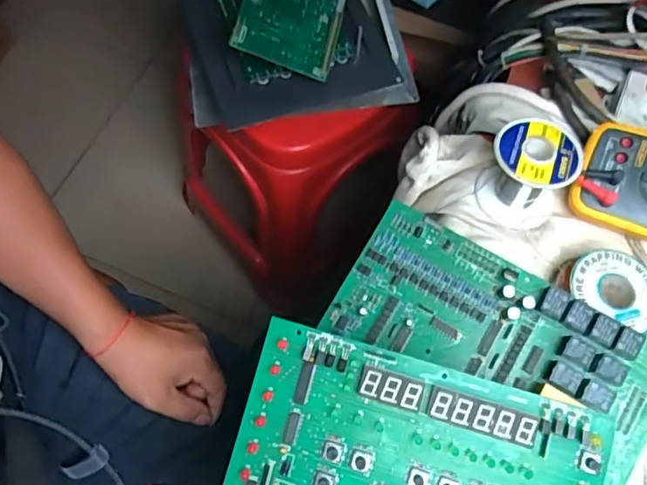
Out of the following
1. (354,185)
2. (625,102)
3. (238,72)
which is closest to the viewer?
(625,102)

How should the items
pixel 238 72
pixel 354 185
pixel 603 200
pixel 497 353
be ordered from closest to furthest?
pixel 497 353 < pixel 603 200 < pixel 238 72 < pixel 354 185

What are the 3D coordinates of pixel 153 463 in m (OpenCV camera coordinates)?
(-0.167, 0.217, 0.554)

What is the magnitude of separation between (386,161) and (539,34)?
52.1cm

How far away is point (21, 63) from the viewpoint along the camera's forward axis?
4.416ft

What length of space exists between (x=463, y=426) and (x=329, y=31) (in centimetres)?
50.1

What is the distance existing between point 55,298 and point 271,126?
35.5cm

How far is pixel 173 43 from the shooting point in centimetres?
136.2

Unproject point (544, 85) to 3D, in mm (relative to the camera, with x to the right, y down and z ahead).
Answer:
(214, -153, 532)

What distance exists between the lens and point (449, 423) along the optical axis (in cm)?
33.8

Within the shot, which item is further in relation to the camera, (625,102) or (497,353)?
(625,102)

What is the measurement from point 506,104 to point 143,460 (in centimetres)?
48.5

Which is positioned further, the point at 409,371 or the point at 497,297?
the point at 497,297

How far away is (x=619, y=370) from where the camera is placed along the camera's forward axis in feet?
1.212

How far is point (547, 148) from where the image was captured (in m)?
0.417

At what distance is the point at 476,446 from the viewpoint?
340 millimetres

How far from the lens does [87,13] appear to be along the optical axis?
1.384 meters

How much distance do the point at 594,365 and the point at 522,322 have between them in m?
0.052

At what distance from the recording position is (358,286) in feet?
1.366

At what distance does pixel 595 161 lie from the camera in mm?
454

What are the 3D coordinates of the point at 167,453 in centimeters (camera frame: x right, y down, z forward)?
(-15.2, 20.7, 55.0)

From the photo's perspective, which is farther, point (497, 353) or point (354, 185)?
point (354, 185)

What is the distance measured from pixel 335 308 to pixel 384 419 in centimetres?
9.5
